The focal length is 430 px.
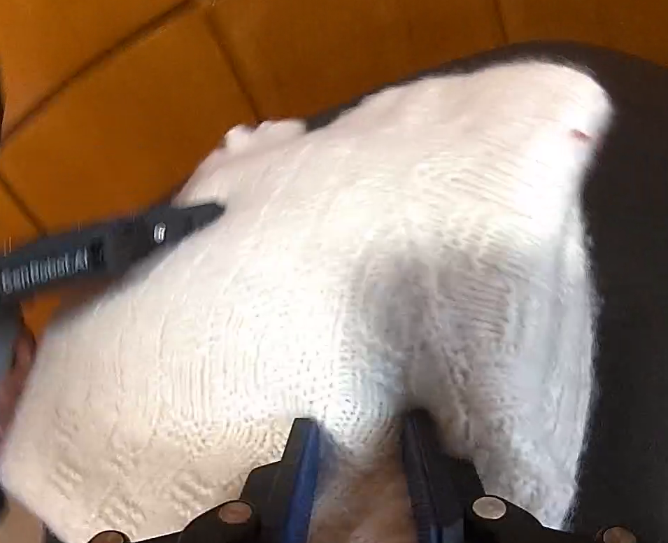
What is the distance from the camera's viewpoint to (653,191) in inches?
8.99

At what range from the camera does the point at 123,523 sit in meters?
0.110

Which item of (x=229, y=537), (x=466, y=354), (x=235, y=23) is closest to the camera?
(x=229, y=537)

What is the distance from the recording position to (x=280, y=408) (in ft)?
0.394

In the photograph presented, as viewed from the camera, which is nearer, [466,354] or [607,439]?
[466,354]

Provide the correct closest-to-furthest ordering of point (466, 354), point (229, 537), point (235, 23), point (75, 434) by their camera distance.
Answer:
point (229, 537) < point (466, 354) < point (75, 434) < point (235, 23)

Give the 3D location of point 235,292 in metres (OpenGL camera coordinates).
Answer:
(-0.033, -0.007, -0.143)

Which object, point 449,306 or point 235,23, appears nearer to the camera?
point 449,306

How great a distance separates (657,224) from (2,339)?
0.349 meters

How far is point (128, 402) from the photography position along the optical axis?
0.137 metres

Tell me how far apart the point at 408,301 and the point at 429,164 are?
0.056 meters

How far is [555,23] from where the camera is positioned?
53.4cm

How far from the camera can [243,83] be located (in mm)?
529

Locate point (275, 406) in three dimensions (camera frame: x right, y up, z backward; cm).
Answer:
(-1.8, -3.9, -12.1)

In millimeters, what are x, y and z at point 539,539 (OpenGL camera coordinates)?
(37, -47, -59)

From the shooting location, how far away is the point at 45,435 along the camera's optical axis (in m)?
0.141

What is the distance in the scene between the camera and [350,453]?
11.1 cm

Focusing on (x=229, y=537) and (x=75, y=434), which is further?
(x=75, y=434)

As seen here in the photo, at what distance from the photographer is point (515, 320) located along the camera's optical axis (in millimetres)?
113

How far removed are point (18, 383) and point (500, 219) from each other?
20.2cm

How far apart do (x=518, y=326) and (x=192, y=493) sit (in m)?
0.108

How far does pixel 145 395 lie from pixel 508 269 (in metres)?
0.127

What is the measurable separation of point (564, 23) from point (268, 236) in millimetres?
671
